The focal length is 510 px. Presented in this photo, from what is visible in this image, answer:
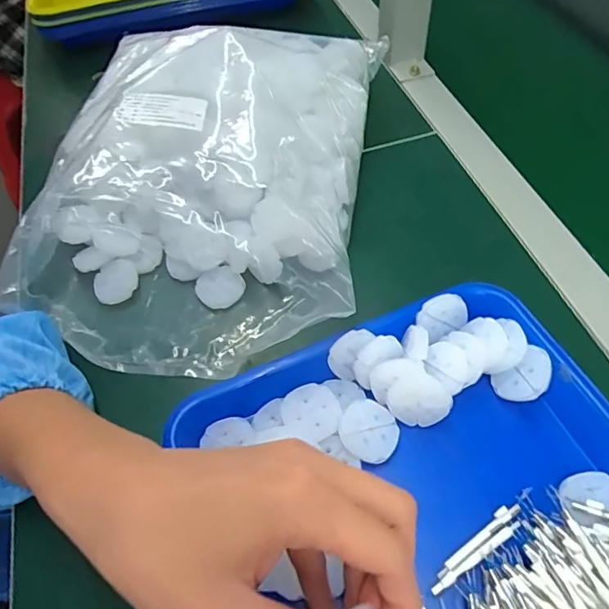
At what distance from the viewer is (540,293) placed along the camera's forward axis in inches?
16.26

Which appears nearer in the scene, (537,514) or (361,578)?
(361,578)

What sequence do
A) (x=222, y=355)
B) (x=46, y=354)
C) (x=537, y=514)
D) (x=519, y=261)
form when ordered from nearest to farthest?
(x=537, y=514), (x=46, y=354), (x=222, y=355), (x=519, y=261)

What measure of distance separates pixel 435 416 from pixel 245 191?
0.213 m

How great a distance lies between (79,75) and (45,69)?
5.8 centimetres

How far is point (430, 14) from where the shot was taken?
0.526 meters

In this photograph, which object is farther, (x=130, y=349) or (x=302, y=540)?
(x=130, y=349)

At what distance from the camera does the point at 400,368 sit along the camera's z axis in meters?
0.308

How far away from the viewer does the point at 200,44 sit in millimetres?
447

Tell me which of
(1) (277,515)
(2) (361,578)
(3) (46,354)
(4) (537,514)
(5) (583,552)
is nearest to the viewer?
(1) (277,515)

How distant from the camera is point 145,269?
0.413 metres

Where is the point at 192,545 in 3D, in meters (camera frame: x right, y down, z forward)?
(-0.042, 0.091, 0.188)

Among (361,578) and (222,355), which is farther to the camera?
(222,355)

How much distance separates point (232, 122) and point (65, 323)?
7.80 inches

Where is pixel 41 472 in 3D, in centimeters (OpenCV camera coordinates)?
(-11.8, 7.6, 22.3)

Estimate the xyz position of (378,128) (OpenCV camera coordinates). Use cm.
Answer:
(6.8, -16.4, 47.3)

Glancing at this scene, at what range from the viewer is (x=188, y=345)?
0.369 m

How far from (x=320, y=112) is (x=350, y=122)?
0.037 m

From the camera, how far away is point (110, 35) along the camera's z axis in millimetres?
665

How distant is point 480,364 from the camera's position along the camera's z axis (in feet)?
1.033

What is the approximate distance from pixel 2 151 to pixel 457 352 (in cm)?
148.1

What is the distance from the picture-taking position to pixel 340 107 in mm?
439

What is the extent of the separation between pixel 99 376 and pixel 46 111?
52.9cm
